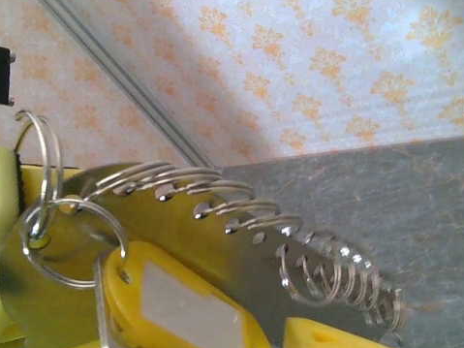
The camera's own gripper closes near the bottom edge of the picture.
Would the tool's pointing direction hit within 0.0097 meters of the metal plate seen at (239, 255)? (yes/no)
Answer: no
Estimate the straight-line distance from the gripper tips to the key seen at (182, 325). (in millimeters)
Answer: The fingertips are 28 millimeters from the key seen at (182, 325).
